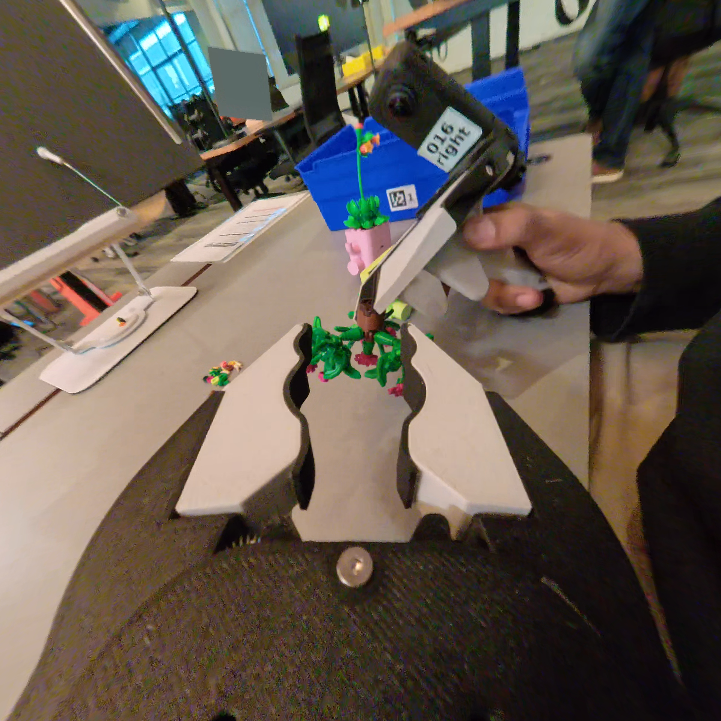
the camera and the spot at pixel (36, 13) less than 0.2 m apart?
No.
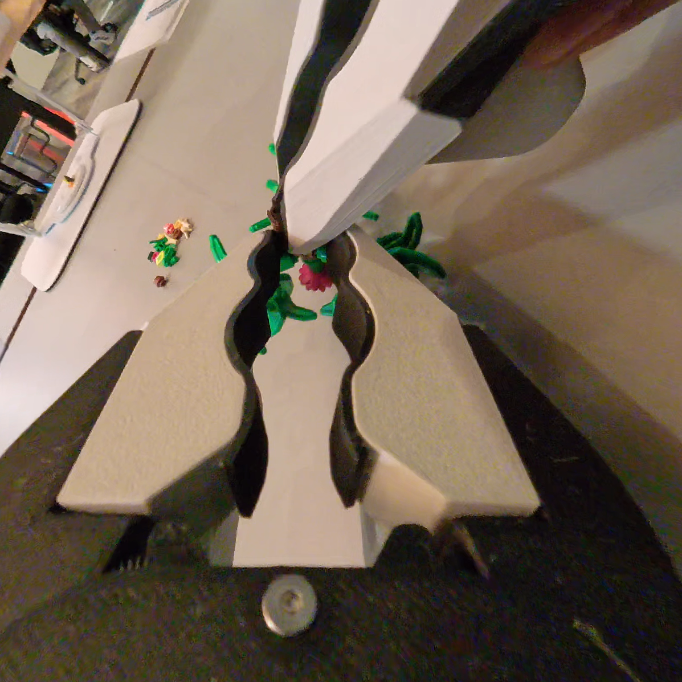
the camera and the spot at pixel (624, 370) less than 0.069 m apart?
No.
